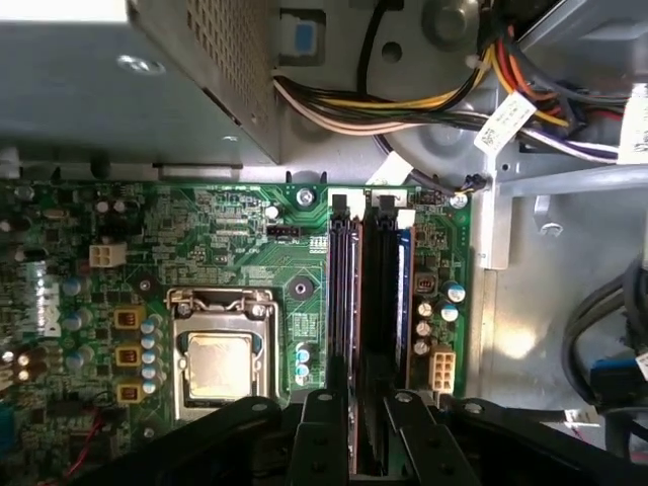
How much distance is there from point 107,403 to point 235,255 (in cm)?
9.9

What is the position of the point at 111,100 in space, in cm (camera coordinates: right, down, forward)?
(-4.3, -2.9, 7.9)

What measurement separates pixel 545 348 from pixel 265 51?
0.653ft

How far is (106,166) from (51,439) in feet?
0.457

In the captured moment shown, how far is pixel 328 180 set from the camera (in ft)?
0.645

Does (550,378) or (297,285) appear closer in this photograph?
(297,285)

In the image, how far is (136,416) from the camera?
0.197 metres

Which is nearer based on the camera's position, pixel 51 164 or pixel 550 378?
pixel 51 164

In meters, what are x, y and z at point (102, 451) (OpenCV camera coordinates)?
(-0.112, 0.102, 0.199)

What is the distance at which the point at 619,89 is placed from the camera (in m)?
0.186

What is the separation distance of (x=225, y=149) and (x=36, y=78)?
0.080 meters

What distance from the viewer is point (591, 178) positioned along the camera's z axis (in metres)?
0.119

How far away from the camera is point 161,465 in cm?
7.9

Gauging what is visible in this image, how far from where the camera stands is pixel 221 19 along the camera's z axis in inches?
3.25

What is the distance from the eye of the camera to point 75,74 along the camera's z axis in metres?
0.064

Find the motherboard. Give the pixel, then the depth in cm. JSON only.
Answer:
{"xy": [234, 244], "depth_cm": 19.0}

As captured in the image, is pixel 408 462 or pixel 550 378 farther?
pixel 550 378

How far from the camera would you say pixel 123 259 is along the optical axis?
0.188m
